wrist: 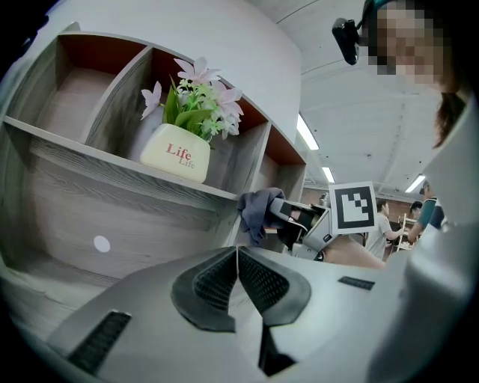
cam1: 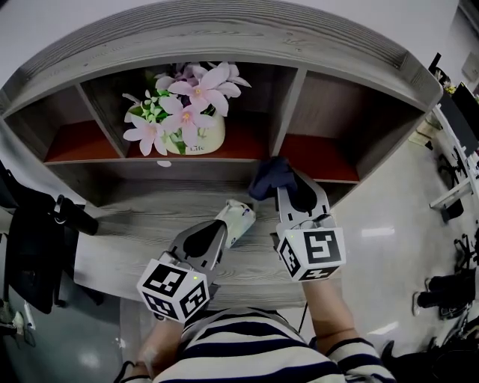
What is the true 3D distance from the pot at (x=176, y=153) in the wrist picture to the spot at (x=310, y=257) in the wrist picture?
25.4 centimeters
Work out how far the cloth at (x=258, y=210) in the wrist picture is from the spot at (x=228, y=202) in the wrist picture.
12.1 centimeters
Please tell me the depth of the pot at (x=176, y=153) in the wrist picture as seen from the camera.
15.6 centimeters
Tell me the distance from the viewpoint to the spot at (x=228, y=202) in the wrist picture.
29.4 centimeters
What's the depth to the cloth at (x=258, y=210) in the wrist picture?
18.7 centimeters
